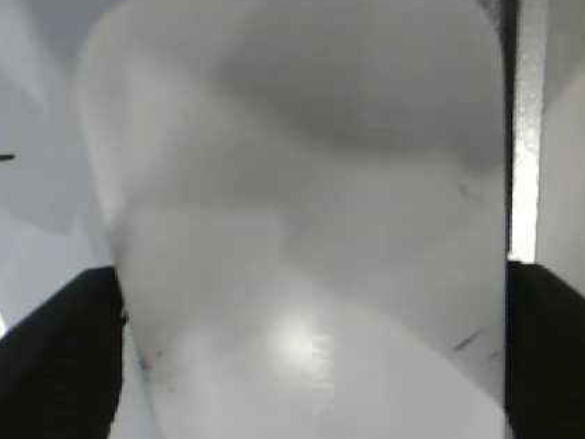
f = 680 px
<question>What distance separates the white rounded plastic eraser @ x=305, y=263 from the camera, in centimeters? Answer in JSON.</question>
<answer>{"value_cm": 11.0}</answer>
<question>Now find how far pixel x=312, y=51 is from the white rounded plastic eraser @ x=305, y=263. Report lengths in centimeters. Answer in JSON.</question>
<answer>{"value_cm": 3.4}</answer>
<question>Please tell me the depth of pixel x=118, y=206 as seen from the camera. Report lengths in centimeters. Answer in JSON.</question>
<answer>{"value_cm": 10.9}</answer>
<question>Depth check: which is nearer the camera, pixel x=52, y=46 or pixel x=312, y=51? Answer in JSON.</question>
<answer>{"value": "pixel x=312, y=51"}</answer>
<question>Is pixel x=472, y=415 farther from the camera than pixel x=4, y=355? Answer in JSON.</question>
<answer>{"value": true}</answer>
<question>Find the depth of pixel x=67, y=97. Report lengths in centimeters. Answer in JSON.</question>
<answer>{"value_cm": 12.8}</answer>
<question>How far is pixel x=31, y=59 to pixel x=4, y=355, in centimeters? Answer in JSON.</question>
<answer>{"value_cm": 5.8}</answer>
